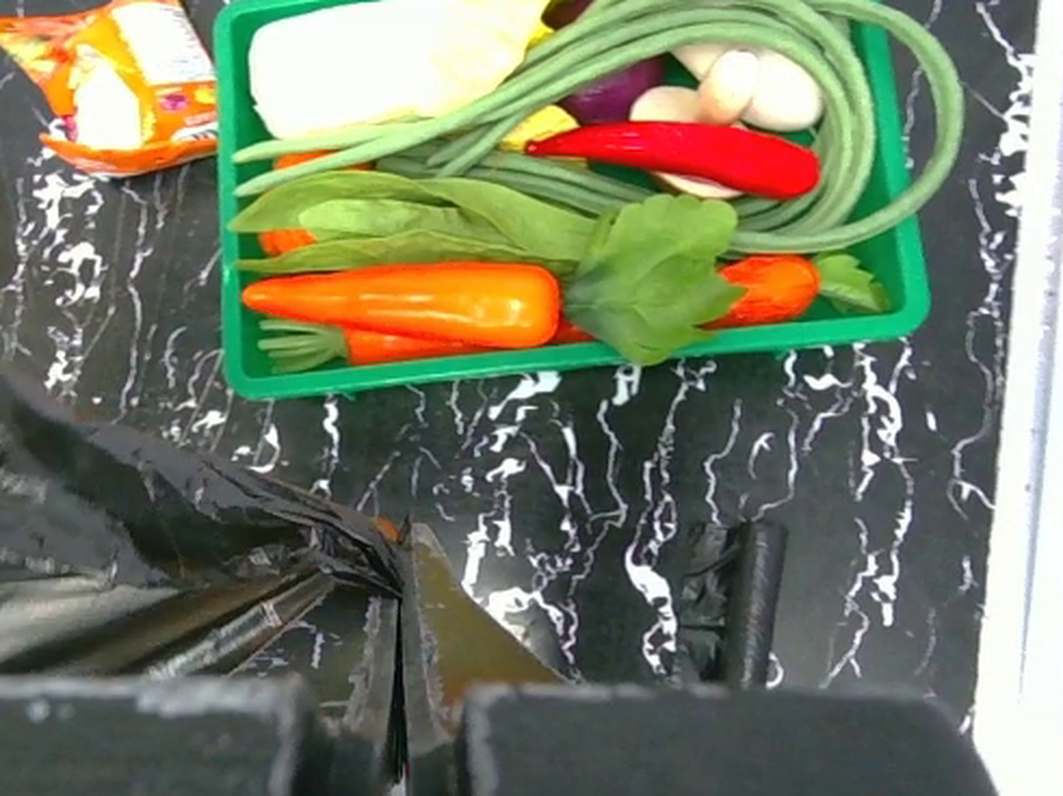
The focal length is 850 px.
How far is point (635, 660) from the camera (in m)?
0.48
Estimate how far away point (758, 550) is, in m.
0.46
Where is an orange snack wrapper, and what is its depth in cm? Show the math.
Location: (122, 70)
Edge pixels: (84, 13), (152, 169)
Apparent size = √((152 - 84)² + (169 - 13)²) = 170 px
Actual size ≈ 11.1 cm
Depth = focal length · actual size / apparent size = 850 · 11.1 / 170 = 55.5 cm
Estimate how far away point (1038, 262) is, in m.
0.48
